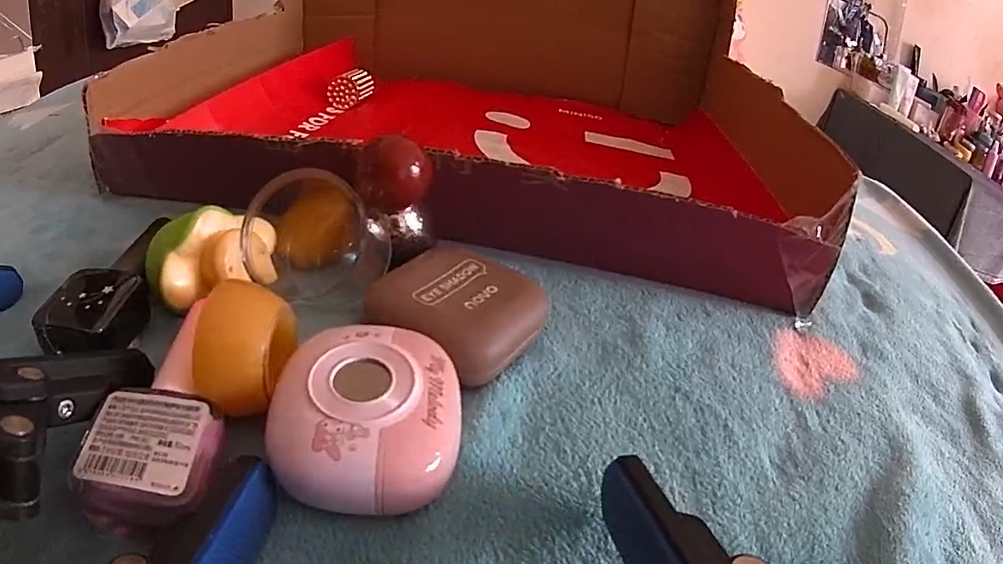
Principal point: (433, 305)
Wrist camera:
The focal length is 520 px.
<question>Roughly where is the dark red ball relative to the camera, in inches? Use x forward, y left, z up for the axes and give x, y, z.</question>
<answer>[6.3, 0.5, 2.0]</answer>
